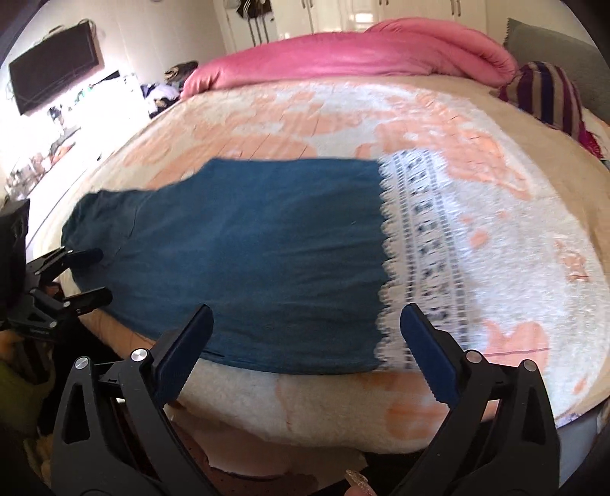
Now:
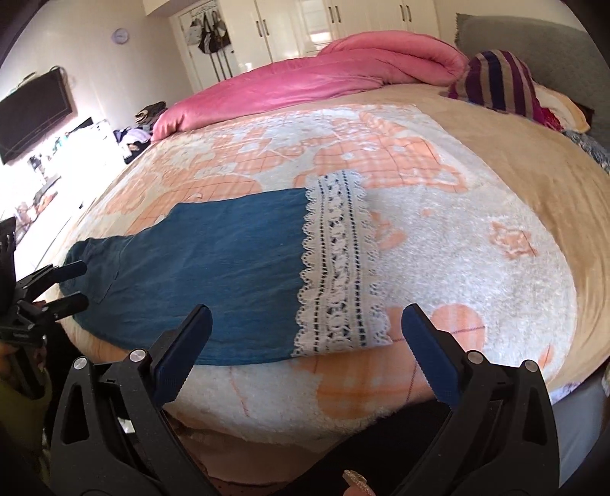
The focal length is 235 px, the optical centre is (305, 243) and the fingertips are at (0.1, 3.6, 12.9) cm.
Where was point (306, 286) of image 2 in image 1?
[390, 282]
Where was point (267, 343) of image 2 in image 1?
[337, 351]
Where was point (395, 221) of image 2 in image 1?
[476, 219]
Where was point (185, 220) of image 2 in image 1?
[221, 177]
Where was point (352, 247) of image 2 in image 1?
[444, 241]
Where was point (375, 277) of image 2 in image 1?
[472, 282]
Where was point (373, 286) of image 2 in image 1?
[473, 293]
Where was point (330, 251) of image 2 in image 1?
[416, 242]
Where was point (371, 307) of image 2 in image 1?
[474, 320]
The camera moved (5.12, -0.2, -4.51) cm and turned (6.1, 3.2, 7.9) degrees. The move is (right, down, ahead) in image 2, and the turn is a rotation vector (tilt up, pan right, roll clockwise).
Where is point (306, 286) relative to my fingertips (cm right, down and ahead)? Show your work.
In image 1: (390, 282)
Lens distortion: small
Without the rotation = (390, 282) rotated by (-6.1, -3.2, -7.9) degrees = (383, 296)
Parallax in x = 383 − 306 = 77 px
Pixels from centre = 383 − 305 = 78 px
Depth = (focal length × move right − pixels from centre × move ahead) ÷ parallax = (235 × 5.12 − 78 × (-4.51)) ÷ 77 = (1203.2 − (-351.78)) ÷ 77 = 1554.98 ÷ 77 = 20.2 cm
Right of the camera = (x − centre x) × depth ÷ focal length = (306 − 305) × 20.2 ÷ 235 = 0.1 cm
Down from the camera = (y − centre y) × depth ÷ focal length = (286 − 243) × 20.2 ÷ 235 = 3.7 cm
From the fingertips = (right, down, depth) − fingertips = (0.1, 3.7, 20.2) − (0.1, 3.6, 12.9) = (0.0, 0.1, 7.3) cm
If I closed now, would that point be between the fingertips? no
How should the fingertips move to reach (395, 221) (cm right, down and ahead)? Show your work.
In image 1: (476, 219)
Lens distortion: too large to triangulate
Estimated depth ≈ 23.1 cm
Right of the camera ≈ 9.4 cm
Down from the camera ≈ -2.3 cm
From the fingertips = (right, down, depth) − fingertips = (9.4, -2.3, 23.1) − (0.1, 3.6, 12.9) = (9.3, -5.9, 10.2) cm
If I closed now, would that point be between the fingertips? no
